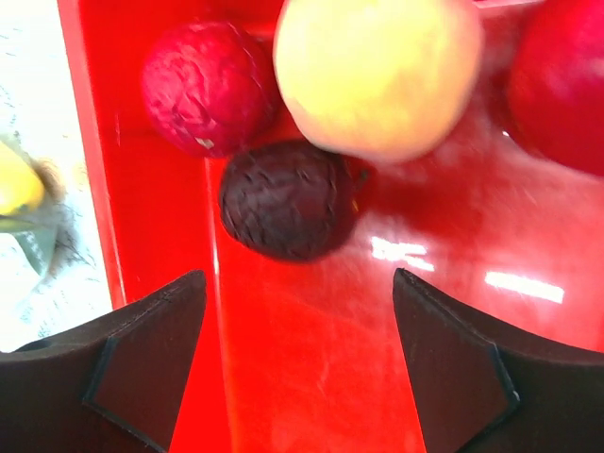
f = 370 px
Query: How far are the gripper fingertips from the red tray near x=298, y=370?
Result: 14.1 cm
Query: How far are the gripper fingertips from the red ball near x=210, y=92?
Result: 9.0 cm
